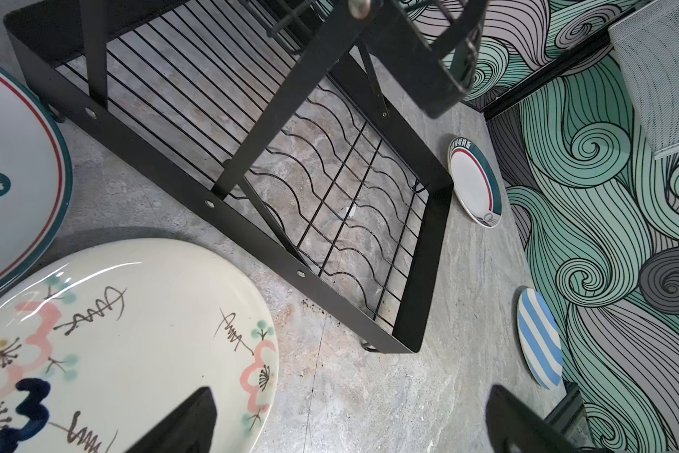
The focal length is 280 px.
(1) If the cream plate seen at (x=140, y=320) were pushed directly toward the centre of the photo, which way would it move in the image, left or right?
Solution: right
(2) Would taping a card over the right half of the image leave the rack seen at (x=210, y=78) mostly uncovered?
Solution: yes
